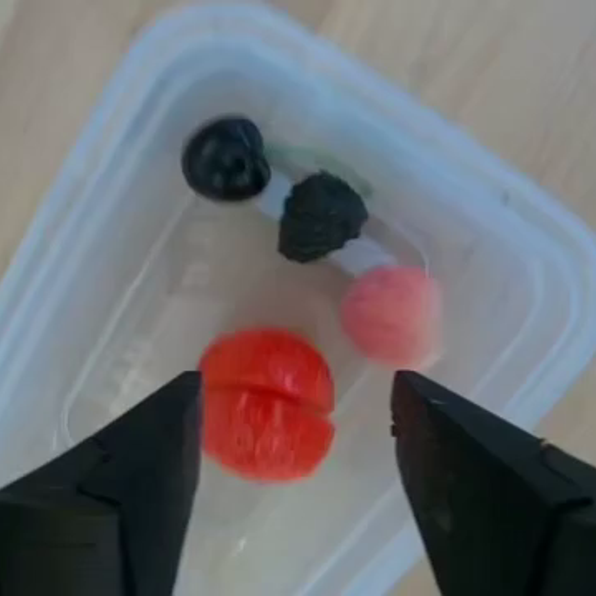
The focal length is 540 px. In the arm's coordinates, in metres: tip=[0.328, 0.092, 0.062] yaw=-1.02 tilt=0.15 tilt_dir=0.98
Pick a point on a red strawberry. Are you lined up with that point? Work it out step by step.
Red strawberry: pixel (267, 403)
Where the gripper would land: (286, 339)
Offset right in the picture ≈ -0.005 m
Offset up in the picture ≈ -0.017 m
Picture right, in the arm's axes = (cos(yaw), sin(yaw)) = (cos(-1.02), sin(-1.02)) = (0.523, -0.852)
Picture up, in the arm's axes = (-sin(yaw), cos(yaw)) = (0.852, 0.523)
Move = offset right × picture right + offset up × picture up = -0.005 × (0.523, -0.852) + (-0.017) × (0.852, 0.523) = (-0.017, -0.005) m
Target = tip + move = (0.328, 0.092) + (-0.017, -0.005) = (0.311, 0.087) m
Length of the move = √((-0.017)² + (-0.005)²) = 0.018 m
Lined up (within 0.02 m)? 0.018 < 0.02, so yes
